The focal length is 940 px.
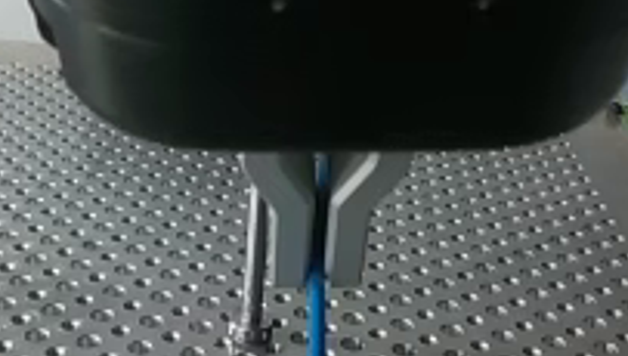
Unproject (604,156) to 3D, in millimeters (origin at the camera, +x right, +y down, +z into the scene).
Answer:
(179, -13, 601)

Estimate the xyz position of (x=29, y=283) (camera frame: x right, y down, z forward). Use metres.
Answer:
(-0.119, 0.044, 0.385)

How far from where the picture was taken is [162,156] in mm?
533

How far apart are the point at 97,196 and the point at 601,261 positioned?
0.249 meters

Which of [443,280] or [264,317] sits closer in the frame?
[264,317]

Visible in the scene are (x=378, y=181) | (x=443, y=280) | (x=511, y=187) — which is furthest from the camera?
(x=511, y=187)

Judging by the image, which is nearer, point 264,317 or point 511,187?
point 264,317

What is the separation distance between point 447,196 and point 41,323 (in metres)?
0.243

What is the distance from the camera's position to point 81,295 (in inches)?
14.92

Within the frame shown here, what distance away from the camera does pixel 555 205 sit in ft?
1.697

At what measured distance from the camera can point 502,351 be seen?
371 millimetres

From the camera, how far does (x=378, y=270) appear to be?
425 millimetres

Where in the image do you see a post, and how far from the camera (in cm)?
(252, 277), 35.3 cm

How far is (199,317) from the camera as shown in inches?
14.64

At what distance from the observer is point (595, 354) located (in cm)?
37.7

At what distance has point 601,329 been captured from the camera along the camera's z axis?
0.395 meters

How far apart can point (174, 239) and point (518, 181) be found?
215 millimetres

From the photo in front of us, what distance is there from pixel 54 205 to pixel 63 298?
0.308ft
